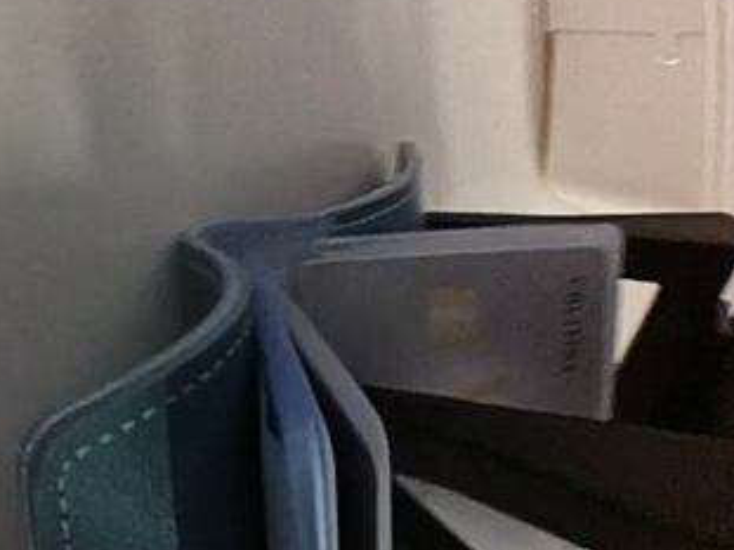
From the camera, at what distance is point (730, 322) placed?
177 millimetres

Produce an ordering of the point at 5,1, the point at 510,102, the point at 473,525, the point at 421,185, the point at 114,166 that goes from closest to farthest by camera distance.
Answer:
the point at 5,1
the point at 114,166
the point at 473,525
the point at 421,185
the point at 510,102

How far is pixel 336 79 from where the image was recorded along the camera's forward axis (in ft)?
0.55

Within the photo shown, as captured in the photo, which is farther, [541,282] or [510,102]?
[510,102]

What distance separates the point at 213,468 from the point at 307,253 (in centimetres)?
5.3

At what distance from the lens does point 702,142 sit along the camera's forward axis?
0.25 m

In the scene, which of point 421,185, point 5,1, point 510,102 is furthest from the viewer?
point 510,102

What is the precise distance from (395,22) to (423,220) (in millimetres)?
48

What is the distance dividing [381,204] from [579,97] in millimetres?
144

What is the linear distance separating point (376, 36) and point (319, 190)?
0.04 m

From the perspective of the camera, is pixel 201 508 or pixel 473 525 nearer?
pixel 201 508

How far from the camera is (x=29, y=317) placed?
0.10m

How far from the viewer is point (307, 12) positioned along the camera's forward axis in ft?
0.51

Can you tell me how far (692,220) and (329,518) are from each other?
0.13 m

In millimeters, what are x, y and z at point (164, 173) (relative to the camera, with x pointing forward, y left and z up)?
(124, 32, 16)

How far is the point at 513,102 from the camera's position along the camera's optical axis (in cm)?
26.0

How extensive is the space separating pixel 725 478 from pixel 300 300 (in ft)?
0.25

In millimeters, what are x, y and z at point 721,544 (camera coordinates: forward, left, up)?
(98, -49, -34)

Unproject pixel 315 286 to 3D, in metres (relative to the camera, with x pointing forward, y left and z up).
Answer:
(0.139, 0.009, -0.002)

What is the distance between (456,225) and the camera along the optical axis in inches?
7.41

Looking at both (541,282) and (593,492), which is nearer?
(593,492)

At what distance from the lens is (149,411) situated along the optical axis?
88 mm

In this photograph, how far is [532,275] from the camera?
144 millimetres
